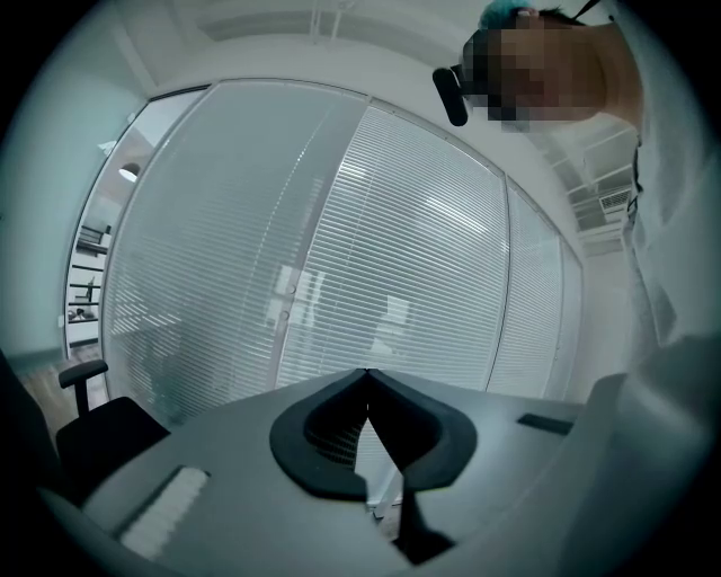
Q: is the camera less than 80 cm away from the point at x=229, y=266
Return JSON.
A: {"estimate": true}
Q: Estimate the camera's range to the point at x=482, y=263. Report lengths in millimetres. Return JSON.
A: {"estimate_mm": 785}
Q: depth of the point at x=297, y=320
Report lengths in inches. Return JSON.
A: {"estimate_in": 23.0}
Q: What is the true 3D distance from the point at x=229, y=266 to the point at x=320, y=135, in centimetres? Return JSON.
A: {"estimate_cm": 71.6}
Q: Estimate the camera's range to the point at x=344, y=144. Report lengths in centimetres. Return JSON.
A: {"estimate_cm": 66.3}
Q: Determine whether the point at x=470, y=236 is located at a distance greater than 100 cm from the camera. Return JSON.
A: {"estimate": false}
